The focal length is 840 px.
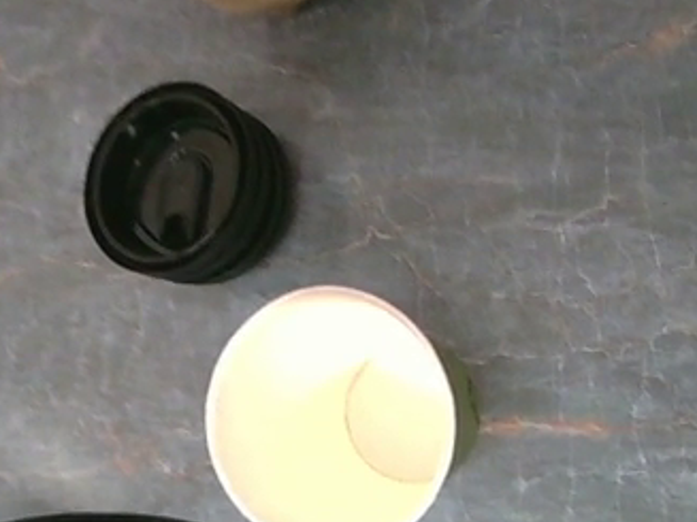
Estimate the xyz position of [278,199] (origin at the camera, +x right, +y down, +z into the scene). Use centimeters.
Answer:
(-3.3, -2.8, 38.5)

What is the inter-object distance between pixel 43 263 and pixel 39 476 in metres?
0.119

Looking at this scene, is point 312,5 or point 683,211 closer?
point 683,211

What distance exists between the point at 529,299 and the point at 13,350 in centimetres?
28.8

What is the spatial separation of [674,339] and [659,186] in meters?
0.064

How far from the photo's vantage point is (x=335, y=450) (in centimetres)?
36.7

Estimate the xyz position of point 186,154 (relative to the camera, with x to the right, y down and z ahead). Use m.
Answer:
(-0.077, -0.050, 0.394)

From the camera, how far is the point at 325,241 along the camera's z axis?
40.5 centimetres

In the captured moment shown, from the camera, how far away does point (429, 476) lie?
0.362 metres

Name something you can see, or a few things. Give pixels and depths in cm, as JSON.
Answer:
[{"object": "grey marbled table", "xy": [638, 111], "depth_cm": 36.2}]

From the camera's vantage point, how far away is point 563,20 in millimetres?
380

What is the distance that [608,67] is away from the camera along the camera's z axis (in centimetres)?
37.0

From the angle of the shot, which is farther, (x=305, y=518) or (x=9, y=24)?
(x=9, y=24)

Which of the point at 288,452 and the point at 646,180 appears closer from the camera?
the point at 288,452

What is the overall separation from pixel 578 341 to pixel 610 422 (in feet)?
0.117

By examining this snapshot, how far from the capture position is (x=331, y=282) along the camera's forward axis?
40.1cm

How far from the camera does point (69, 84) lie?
47.6 cm

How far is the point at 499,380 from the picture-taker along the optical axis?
0.366 metres
